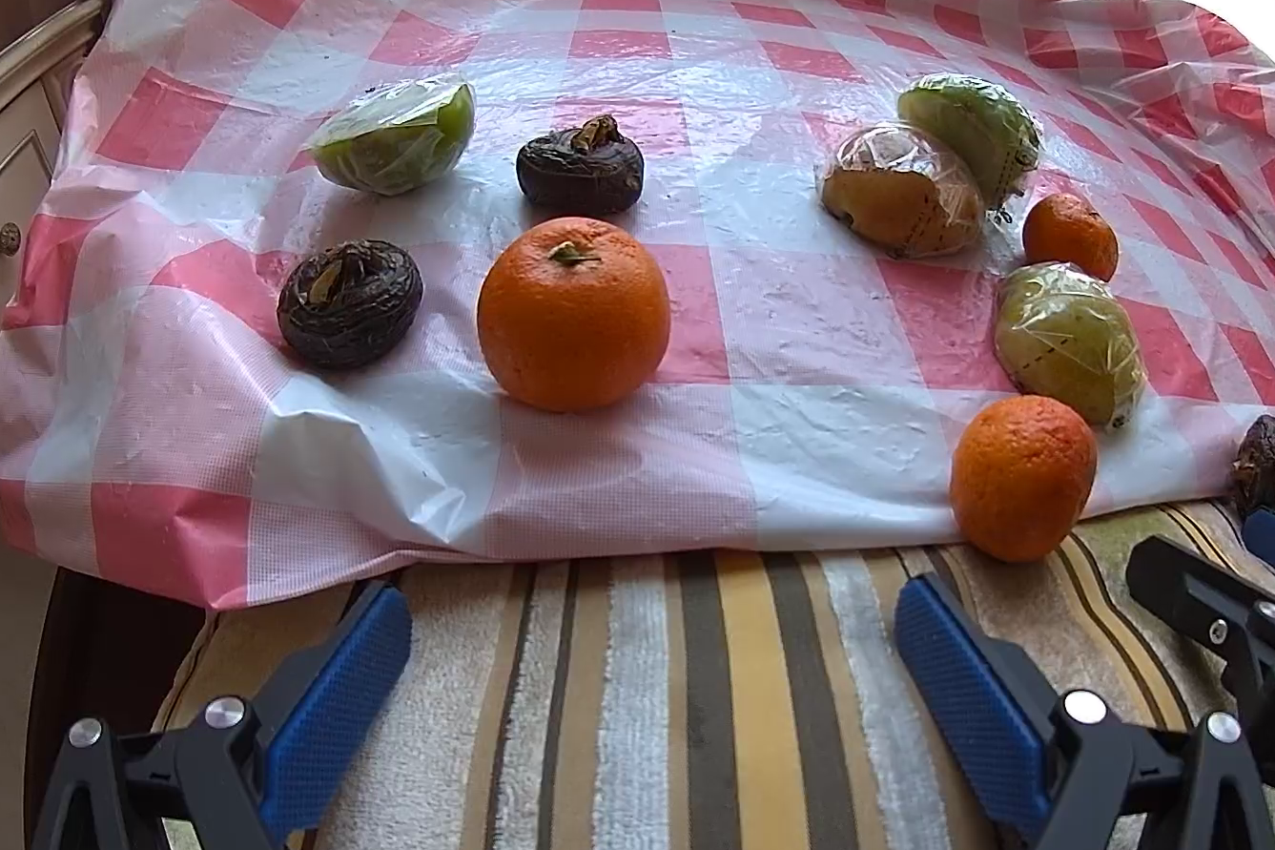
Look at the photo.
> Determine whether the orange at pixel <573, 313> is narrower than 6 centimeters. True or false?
true
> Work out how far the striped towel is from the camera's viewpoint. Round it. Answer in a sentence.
I'd say 8 centimeters.
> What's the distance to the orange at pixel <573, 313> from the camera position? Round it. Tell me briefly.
11 centimeters from the camera.
